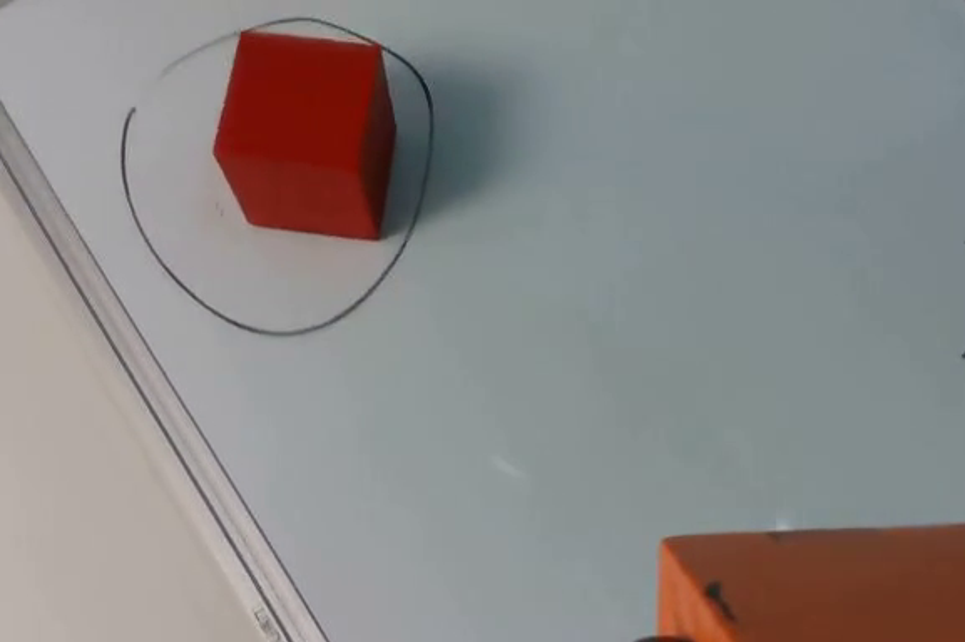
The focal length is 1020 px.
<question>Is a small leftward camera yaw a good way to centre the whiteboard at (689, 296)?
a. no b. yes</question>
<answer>a</answer>
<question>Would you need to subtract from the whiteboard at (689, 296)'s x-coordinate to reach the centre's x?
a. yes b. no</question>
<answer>a</answer>
